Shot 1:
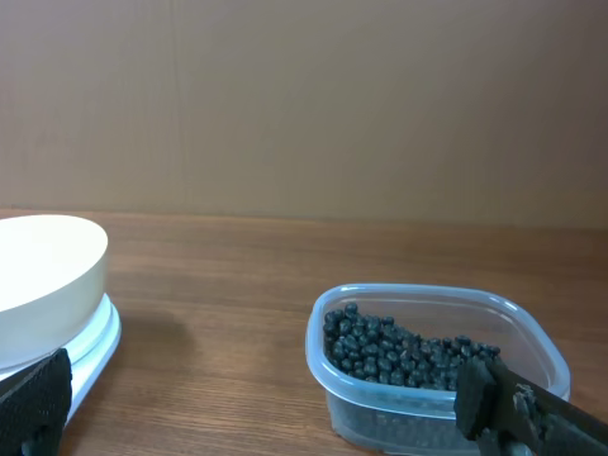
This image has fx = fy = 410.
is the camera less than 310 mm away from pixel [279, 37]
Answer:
No
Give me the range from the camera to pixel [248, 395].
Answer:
321 mm
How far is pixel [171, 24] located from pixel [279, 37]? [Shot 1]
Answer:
144 mm
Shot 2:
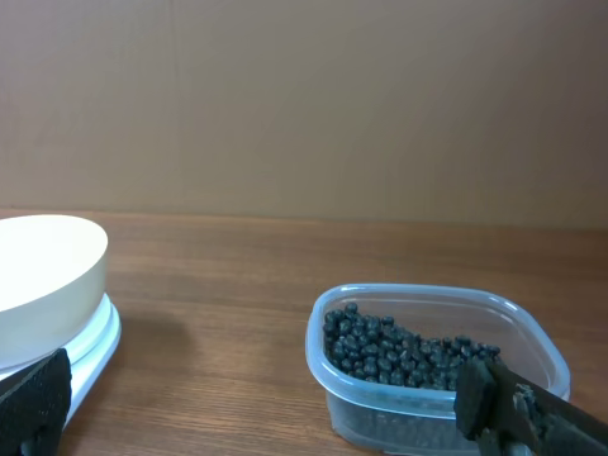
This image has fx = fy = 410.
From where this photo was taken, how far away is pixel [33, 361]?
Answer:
281 mm
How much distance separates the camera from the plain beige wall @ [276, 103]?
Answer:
565 mm
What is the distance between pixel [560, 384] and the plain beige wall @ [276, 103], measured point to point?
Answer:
451 mm
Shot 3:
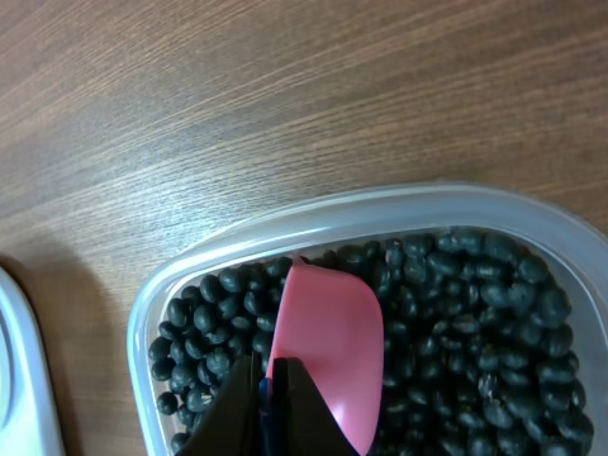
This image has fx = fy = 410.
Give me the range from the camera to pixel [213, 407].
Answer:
67 mm
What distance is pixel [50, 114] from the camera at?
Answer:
272 mm
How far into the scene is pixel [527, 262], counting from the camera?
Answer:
132 mm
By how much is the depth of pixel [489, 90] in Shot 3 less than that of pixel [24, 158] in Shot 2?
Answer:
461 mm
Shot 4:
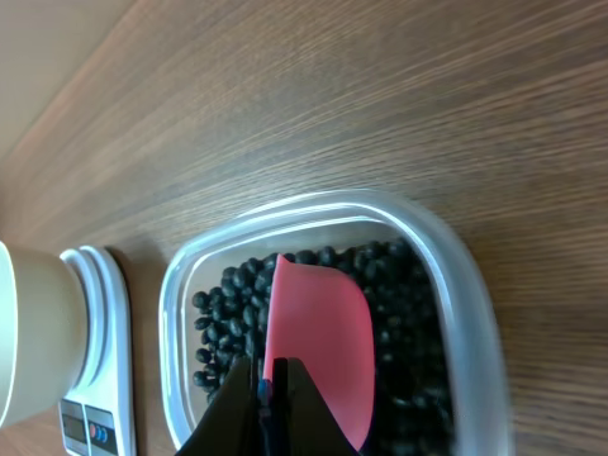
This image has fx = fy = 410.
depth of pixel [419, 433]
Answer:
158 mm
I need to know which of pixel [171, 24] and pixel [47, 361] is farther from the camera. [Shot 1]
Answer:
Pixel [171, 24]
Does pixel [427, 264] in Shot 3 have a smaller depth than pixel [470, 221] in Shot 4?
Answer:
Yes
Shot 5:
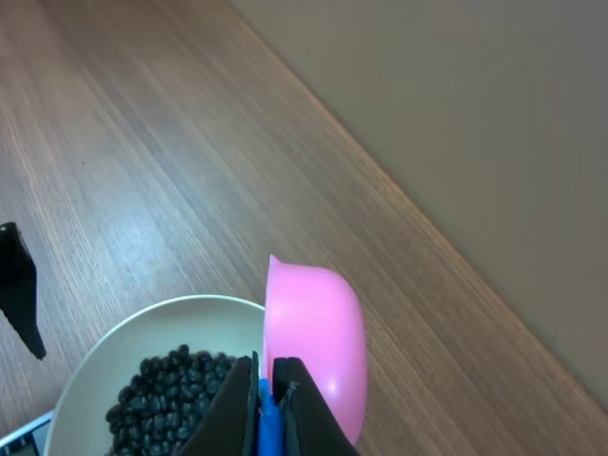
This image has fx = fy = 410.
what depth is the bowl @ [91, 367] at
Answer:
234 mm
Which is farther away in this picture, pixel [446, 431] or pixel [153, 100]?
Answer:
Pixel [153, 100]
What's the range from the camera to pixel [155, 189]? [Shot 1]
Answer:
634 mm
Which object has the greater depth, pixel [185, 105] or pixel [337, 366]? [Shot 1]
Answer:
Pixel [185, 105]
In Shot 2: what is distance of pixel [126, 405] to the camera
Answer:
306 mm
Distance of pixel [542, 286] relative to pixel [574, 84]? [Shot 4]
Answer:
79 mm
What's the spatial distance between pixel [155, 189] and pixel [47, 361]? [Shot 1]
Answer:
589 mm
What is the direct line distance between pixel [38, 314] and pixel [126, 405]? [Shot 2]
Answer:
100 mm
